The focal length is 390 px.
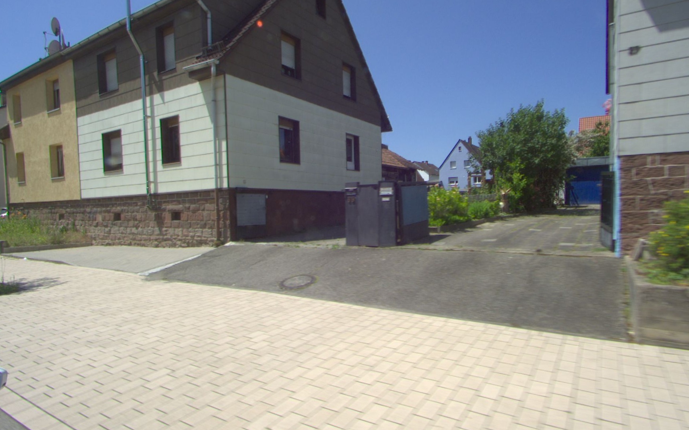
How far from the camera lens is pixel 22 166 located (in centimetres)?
2019

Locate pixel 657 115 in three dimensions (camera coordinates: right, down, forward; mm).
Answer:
(4751, -1454, 5834)

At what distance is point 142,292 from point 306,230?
7.18 meters

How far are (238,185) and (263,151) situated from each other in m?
1.48

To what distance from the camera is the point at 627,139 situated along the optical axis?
6040mm

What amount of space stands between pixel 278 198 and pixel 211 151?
8.34ft

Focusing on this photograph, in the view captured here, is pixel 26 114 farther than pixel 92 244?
Yes

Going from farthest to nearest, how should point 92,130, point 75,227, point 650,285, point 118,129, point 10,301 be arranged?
1. point 75,227
2. point 92,130
3. point 118,129
4. point 10,301
5. point 650,285

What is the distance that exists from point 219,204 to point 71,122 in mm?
9959

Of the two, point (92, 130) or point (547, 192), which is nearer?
point (92, 130)

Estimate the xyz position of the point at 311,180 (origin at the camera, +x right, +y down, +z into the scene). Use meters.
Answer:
(-1.20, -1.21, 14.26)

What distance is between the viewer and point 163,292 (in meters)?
7.03

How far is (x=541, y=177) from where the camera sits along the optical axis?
18.8m

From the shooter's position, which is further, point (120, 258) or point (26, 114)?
point (26, 114)

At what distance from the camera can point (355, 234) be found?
357 inches

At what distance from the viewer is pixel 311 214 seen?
14.3 m

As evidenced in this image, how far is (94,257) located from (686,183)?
45.6ft

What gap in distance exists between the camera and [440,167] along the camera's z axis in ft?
223

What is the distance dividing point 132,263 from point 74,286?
248 cm

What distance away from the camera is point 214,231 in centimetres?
1174

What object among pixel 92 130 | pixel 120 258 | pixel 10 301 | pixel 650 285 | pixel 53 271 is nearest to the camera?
pixel 650 285

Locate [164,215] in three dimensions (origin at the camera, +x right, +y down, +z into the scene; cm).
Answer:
(-601, 1, 1316)

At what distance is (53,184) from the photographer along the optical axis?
17.9 meters
